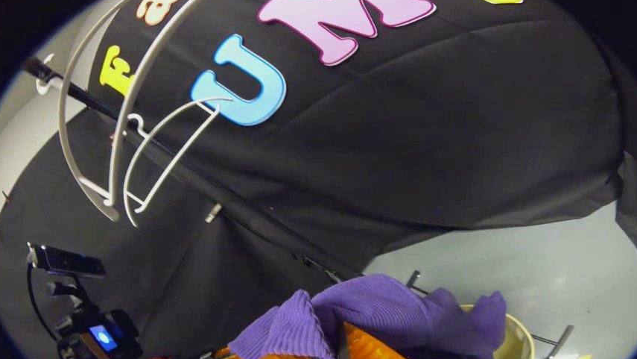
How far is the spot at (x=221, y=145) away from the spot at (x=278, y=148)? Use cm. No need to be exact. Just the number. 22
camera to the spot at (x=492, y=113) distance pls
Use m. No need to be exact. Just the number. 0.48
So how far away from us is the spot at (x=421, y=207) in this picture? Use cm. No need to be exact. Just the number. 76
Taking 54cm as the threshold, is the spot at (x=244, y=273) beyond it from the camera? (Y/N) Y
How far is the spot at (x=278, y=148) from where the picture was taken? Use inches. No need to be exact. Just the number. 30
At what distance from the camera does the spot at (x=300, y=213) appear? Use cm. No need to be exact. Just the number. 87
